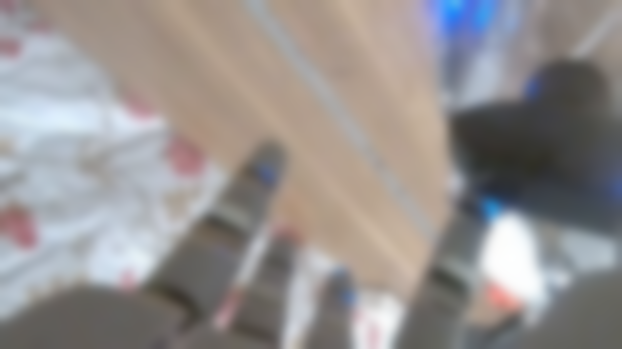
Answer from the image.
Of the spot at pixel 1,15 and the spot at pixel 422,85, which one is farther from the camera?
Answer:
the spot at pixel 1,15
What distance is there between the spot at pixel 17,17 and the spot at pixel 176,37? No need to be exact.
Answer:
around 166 millimeters
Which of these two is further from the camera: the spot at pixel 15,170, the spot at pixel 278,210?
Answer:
the spot at pixel 278,210
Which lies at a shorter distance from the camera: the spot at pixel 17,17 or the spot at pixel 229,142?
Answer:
the spot at pixel 17,17
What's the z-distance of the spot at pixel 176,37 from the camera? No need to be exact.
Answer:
around 490 millimeters
